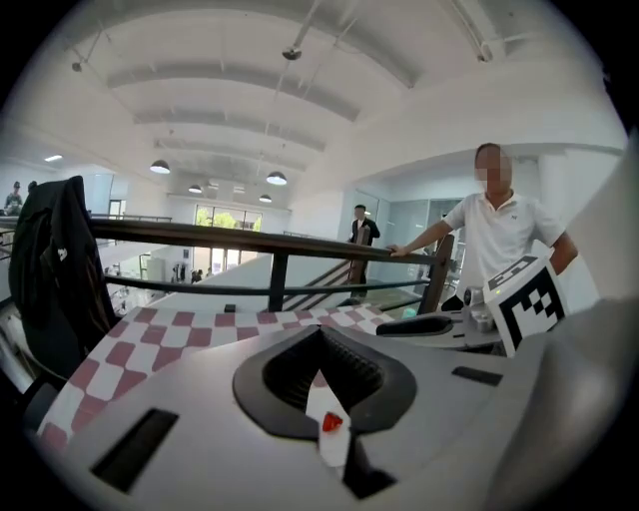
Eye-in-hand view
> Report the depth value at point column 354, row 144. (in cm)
268.3 centimetres
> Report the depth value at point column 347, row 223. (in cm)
346.1 centimetres
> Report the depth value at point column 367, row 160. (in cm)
233.9 centimetres
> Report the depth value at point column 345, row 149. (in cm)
296.0 centimetres
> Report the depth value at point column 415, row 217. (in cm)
340.0 centimetres
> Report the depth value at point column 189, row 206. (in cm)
486.7 centimetres
